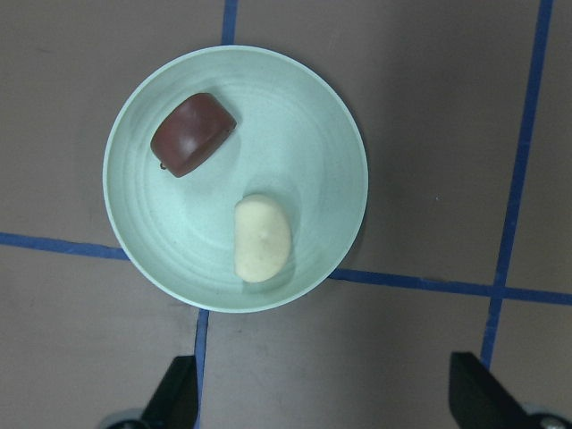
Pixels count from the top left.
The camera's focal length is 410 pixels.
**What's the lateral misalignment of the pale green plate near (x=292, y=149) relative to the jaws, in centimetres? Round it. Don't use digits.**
One centimetre to the left.

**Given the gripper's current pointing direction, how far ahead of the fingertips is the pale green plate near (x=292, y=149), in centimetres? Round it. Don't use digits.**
Eighteen centimetres.

